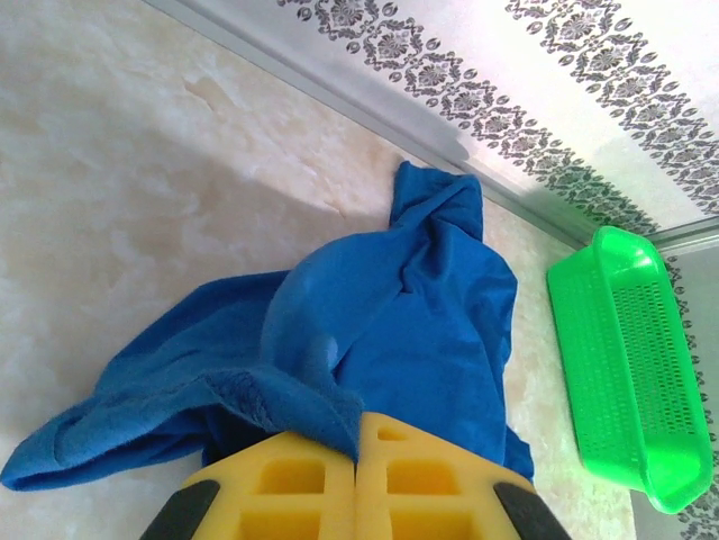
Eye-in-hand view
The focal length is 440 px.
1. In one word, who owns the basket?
Unknown
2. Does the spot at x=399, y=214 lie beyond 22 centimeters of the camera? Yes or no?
Yes.
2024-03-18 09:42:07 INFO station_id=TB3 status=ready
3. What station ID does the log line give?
The log line gives the station ID as TB3.
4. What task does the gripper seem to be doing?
It seems to be picking up or folding a piece of cloth.
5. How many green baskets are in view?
There is one green basket.
